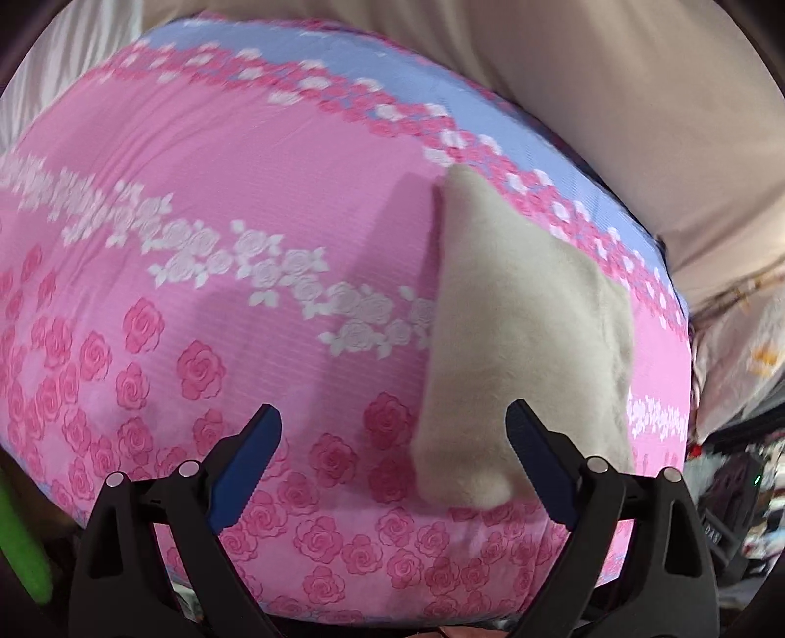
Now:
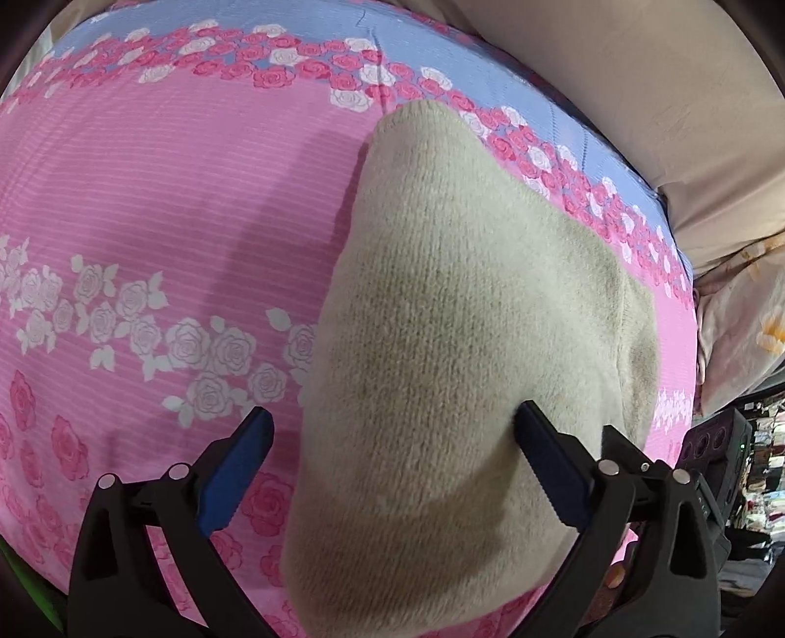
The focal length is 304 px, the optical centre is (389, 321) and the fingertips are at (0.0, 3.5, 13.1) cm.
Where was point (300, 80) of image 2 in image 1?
[402, 134]
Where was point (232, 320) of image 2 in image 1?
[377, 288]
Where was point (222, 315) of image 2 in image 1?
[370, 284]
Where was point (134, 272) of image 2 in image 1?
[296, 243]
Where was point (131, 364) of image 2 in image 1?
[292, 306]
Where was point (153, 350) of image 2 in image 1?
[314, 299]
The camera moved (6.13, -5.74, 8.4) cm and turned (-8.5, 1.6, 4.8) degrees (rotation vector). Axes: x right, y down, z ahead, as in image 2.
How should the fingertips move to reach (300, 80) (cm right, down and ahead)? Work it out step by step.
Match in image 1: (402, 134)
Lens distortion: too large to triangulate
Depth ≈ 18.1 cm
Right of the camera ≈ -7.3 cm
Down from the camera ≈ -19.6 cm
From the fingertips = (right, down, depth) - fingertips = (-7.3, -19.6, 18.1) - (0.0, 3.5, 13.1) = (-7.3, -23.1, 5.0) cm
Between the fingers? no
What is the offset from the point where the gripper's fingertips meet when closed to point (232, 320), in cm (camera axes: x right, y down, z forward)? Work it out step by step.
Match in image 1: (377, 288)
Lens distortion: too large to triangulate
Depth ≈ 14.2 cm
Right of the camera ≈ -8.1 cm
Down from the camera ≈ 0.0 cm
From the fingertips = (right, down, depth) - fingertips = (-8.1, 0.0, 14.2) - (0.0, 3.5, 13.1) = (-8.1, -3.5, 1.1) cm
Between the fingers? no
